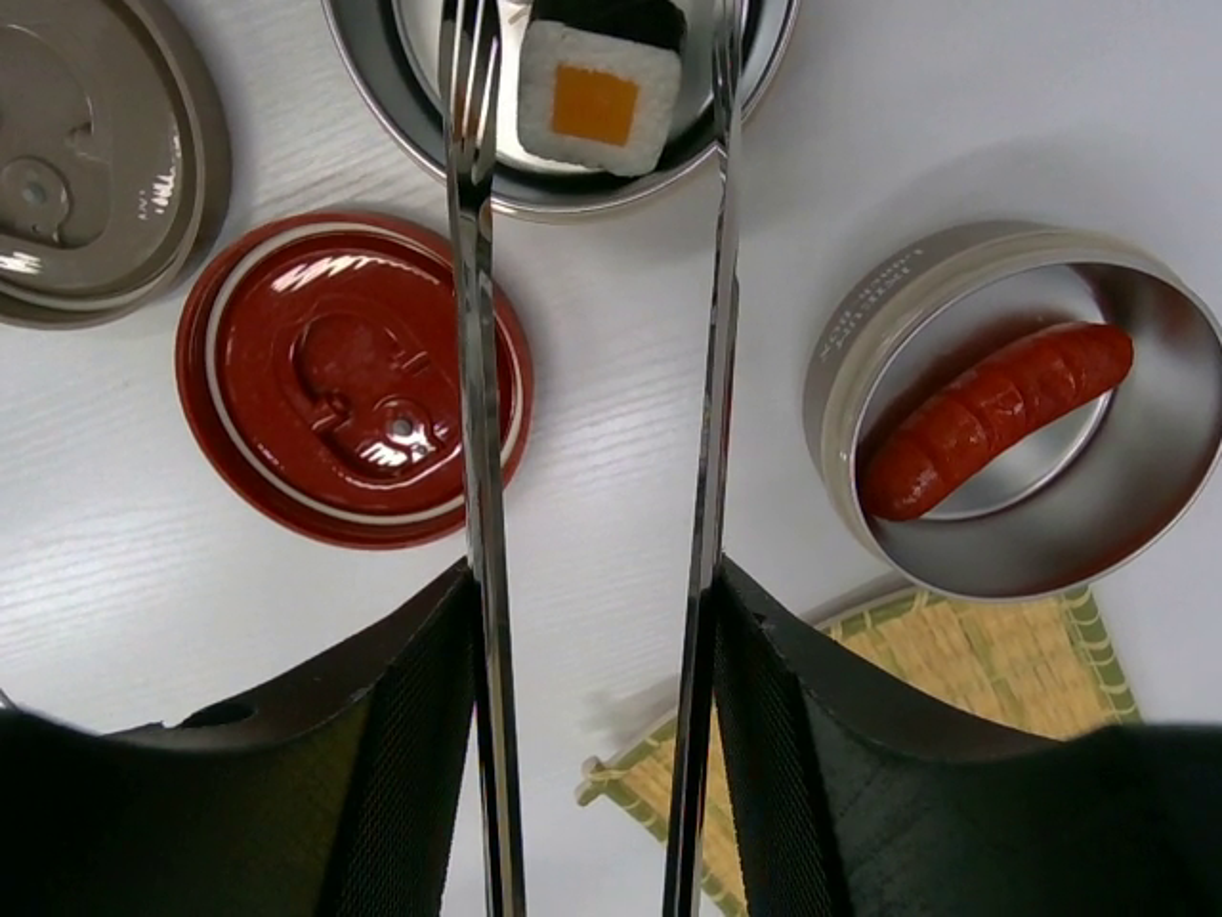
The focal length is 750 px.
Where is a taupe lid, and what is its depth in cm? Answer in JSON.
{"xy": [111, 123], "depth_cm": 22.0}
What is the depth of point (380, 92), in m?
0.182
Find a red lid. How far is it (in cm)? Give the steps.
Position in the image: (319, 325)
Edge pixels: (312, 215), (325, 539)
Span in the image = sqrt((325 - 312)^2 + (539 - 215)^2) = 324 px
True span: about 11.3 cm
Distance = focal length * true span / span in the image = 750 * 11.3 / 324 = 26.2 cm
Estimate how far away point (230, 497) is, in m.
0.281
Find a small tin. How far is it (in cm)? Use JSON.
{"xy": [1066, 505], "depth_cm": 26.0}
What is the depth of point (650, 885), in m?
0.373
